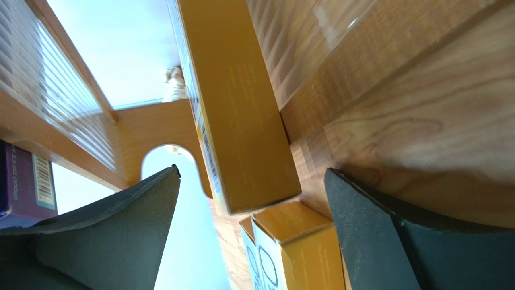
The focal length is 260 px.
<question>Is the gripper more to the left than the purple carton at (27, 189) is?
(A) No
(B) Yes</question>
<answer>(A)</answer>
